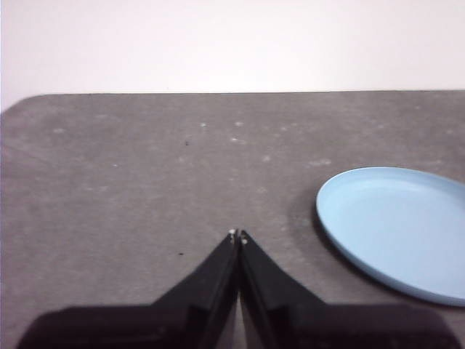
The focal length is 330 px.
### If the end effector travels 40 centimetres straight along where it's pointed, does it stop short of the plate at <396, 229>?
no

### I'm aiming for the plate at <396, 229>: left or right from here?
right

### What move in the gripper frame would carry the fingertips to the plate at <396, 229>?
16.4 centimetres right, then 10.1 centimetres down, then 18.7 centimetres forward

